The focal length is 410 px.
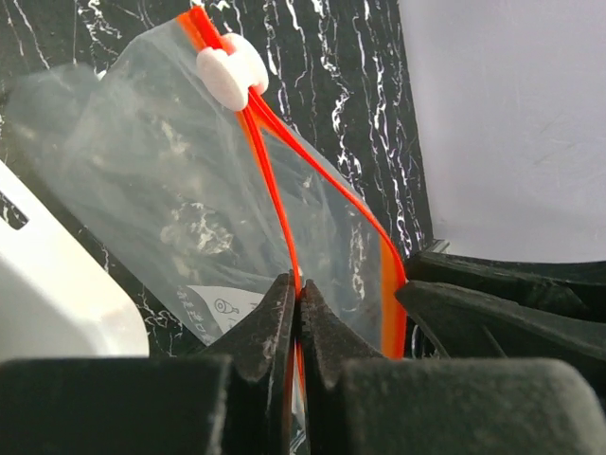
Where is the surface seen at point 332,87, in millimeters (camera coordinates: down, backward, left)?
(-182, -535, -39)

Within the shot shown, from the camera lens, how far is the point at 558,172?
2.159 feet

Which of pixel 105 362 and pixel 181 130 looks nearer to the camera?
pixel 105 362

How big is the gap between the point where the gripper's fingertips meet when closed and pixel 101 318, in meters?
0.08

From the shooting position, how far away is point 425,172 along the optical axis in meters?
0.76

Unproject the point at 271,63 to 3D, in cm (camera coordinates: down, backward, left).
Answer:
(-17.8, -44.7, 3.4)

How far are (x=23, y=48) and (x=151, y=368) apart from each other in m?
0.32

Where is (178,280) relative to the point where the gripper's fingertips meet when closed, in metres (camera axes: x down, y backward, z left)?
(0.026, -0.211, 0.107)

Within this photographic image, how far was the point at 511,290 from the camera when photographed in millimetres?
179

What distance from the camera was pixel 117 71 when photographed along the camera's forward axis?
31.8cm

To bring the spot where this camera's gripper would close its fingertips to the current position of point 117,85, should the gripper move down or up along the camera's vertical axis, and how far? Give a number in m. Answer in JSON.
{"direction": "up", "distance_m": 0.131}

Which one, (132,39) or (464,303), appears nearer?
(464,303)

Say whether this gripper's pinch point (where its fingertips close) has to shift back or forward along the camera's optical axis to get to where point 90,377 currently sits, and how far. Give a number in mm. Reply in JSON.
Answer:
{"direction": "back", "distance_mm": 116}

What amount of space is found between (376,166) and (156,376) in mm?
611

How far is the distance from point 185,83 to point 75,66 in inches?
3.58

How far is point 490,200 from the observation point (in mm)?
737

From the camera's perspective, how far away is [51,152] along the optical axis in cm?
28.2

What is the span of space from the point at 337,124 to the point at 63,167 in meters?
0.35

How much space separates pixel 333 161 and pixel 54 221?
0.42 metres

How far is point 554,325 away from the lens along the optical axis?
154 millimetres

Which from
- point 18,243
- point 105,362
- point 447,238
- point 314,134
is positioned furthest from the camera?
point 447,238

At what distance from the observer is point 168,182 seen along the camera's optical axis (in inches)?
13.70

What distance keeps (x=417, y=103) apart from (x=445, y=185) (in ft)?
0.53

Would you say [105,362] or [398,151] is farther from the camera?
[398,151]

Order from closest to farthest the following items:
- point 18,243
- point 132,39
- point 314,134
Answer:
1. point 18,243
2. point 132,39
3. point 314,134

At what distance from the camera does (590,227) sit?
0.66 metres

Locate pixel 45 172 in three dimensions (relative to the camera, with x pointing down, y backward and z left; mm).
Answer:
(-38, -280, 177)
